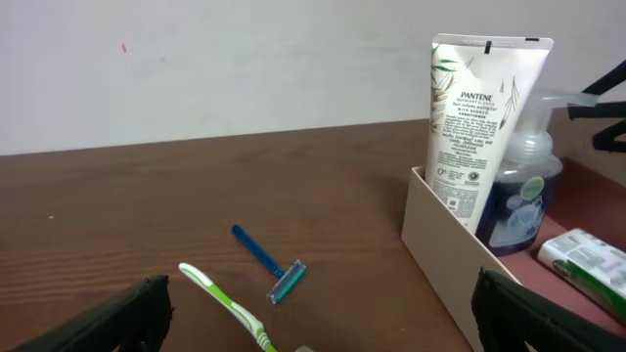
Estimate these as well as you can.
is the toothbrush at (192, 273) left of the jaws Yes
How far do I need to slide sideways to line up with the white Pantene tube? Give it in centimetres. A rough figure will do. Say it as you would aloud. Twelve centimetres right
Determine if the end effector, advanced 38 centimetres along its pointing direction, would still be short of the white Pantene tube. No
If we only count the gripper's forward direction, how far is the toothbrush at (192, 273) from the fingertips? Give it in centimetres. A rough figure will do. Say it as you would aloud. Sixteen centimetres
